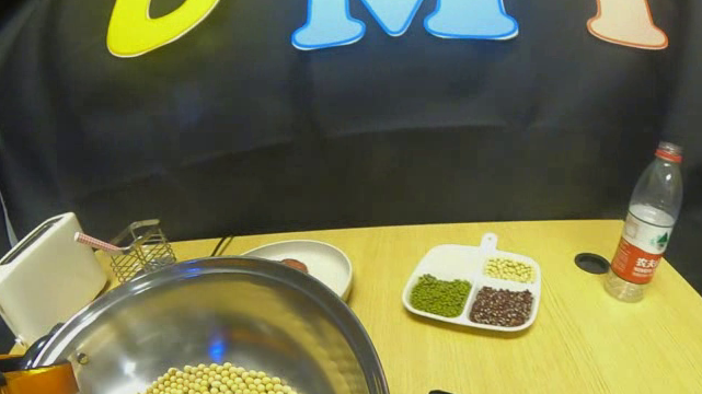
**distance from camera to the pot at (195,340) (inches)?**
9.0 in

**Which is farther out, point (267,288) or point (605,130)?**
Point (605,130)

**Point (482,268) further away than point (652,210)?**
Yes

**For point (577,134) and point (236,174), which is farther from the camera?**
Point (236,174)

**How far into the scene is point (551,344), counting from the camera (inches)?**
11.5 in

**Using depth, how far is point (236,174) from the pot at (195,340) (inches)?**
17.9 in

